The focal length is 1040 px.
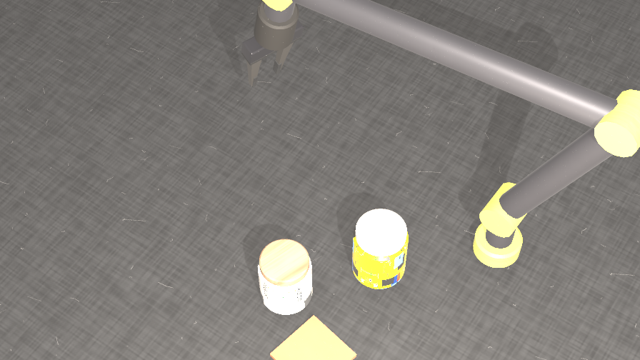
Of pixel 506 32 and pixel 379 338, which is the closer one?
pixel 379 338

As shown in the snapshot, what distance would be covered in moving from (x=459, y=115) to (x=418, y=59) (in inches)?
5.23

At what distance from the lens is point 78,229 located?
5.143 feet

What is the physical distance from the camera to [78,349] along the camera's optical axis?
57.35 inches

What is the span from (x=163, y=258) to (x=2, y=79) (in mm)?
455

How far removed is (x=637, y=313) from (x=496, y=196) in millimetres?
269

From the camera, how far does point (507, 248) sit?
4.932 ft

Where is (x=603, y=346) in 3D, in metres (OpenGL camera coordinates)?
(0.396, -0.232, -1.454)

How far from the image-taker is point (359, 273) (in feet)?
4.885

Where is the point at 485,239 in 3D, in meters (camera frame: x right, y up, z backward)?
(0.240, -0.087, -1.512)

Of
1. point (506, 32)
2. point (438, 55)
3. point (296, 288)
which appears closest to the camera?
point (438, 55)

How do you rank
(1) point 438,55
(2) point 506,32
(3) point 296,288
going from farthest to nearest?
1. (2) point 506,32
2. (3) point 296,288
3. (1) point 438,55

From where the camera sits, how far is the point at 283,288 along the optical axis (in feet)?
4.654

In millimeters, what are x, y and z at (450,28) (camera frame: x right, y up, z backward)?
(224, 260, -1790)

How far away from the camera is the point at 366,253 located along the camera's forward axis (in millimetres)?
1437

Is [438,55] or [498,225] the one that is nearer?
[438,55]

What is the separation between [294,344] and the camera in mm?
1451

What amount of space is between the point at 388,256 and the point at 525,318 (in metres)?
0.222

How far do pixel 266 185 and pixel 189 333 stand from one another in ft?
0.889

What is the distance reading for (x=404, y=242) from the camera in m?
1.438

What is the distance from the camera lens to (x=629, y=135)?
1.147 metres

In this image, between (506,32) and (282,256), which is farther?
(506,32)

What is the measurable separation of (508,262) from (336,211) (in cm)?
27.0
